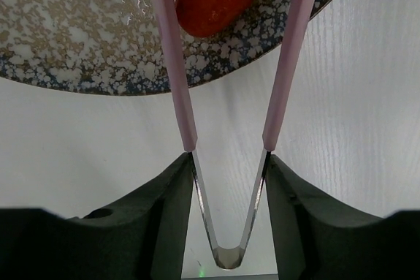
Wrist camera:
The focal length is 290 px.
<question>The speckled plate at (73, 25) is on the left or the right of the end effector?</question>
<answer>left</answer>
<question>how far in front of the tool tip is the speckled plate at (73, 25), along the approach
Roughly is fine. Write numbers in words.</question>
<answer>five centimetres</answer>
